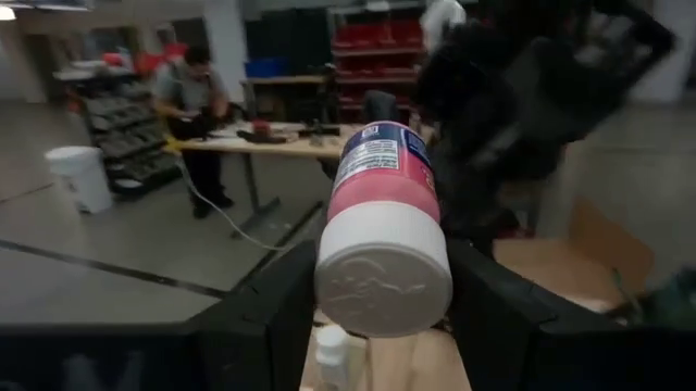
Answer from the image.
What gripper opening do I need for the white cap located at 383,277? [centimetres] Leave out the unit. 3.4
Which has the larger depth value, the white bottle located at 332,336 or the white cap located at 383,277? white bottle
